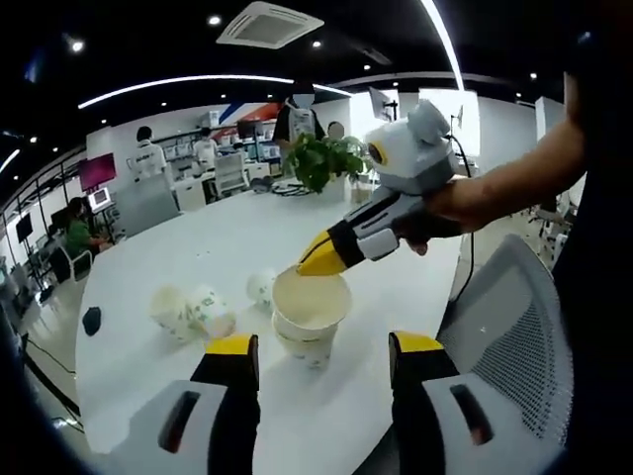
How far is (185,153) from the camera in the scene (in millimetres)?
4048

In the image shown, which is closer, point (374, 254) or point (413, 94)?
point (374, 254)

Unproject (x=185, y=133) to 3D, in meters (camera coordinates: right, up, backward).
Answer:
(-3.371, 2.571, -3.903)

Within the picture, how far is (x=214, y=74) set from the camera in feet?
8.386

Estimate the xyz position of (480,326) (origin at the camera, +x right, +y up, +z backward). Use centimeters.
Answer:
(24.5, -13.8, -23.2)

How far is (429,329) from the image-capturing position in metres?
0.281

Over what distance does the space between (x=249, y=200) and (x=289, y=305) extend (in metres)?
0.969

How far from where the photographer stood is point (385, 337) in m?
0.282

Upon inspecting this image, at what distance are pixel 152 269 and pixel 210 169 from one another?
355.2 centimetres

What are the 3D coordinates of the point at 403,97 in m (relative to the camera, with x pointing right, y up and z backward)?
(2.274, 3.889, -4.567)

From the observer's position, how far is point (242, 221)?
77.5 cm

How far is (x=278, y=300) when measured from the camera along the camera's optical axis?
0.192 m

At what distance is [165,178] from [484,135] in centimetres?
594.8

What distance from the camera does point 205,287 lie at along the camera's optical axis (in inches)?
12.31

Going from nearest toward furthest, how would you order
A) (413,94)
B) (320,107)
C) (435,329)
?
(435,329), (413,94), (320,107)

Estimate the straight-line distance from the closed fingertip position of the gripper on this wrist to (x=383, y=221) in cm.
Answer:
9.6

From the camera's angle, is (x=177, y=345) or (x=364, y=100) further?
(x=364, y=100)

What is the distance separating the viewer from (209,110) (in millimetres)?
4307

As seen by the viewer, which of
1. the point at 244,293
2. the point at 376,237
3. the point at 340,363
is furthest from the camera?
the point at 244,293

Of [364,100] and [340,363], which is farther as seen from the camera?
[364,100]

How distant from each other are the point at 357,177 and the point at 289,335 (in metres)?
0.770

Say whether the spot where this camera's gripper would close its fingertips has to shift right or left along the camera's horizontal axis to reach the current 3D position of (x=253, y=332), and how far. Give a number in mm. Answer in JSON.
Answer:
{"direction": "left", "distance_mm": 108}

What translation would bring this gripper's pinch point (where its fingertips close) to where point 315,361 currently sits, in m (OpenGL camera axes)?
(-0.005, -0.102, -0.100)

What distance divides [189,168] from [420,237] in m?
5.452

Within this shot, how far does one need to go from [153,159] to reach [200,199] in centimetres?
100.3

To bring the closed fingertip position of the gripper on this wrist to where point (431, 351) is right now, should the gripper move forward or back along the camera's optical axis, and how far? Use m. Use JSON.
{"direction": "back", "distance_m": 0.047}

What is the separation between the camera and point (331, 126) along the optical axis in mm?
2133
